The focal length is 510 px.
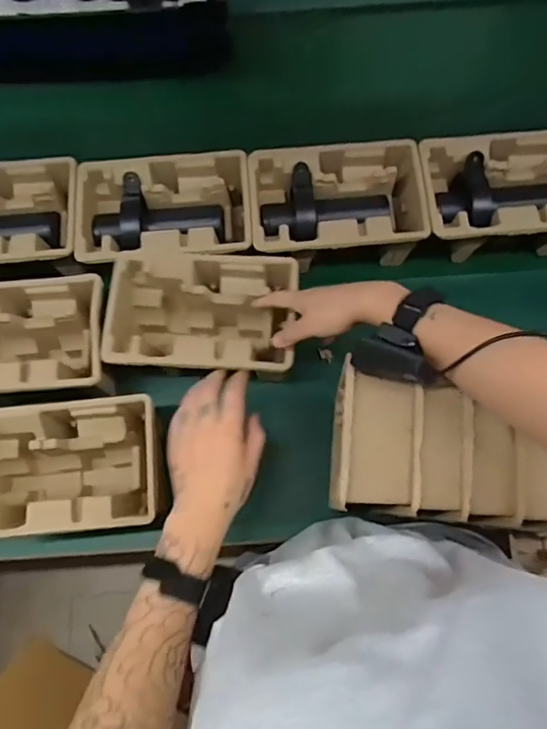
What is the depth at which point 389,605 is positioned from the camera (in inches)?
12.76

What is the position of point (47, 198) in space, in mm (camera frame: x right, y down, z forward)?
(-303, -222, 687)

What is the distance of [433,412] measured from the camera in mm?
463

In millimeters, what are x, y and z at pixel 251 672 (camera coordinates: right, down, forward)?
(-11, 155, 257)

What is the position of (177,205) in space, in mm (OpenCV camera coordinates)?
(-132, -217, 699)

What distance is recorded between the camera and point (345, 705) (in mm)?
225

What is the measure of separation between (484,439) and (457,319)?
0.113 metres

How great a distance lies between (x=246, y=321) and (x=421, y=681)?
51.8 cm

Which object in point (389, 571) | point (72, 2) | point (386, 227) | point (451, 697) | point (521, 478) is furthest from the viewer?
point (72, 2)

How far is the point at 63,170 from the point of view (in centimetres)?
68.3

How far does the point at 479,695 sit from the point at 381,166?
625 millimetres

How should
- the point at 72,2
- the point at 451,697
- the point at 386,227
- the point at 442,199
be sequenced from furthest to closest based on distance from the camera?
the point at 72,2
the point at 442,199
the point at 386,227
the point at 451,697

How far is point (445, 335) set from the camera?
1.400 feet

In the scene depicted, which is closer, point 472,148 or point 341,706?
point 341,706

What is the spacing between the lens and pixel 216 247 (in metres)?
0.649

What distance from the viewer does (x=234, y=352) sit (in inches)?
23.39

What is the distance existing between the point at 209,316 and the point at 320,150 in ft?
0.868

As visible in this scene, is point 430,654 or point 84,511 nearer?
point 430,654

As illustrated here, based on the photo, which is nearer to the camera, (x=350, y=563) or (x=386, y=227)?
(x=350, y=563)

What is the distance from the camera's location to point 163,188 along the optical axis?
680 millimetres

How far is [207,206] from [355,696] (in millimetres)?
612

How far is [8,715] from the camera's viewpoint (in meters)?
0.557

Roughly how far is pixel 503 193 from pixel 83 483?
2.267 ft
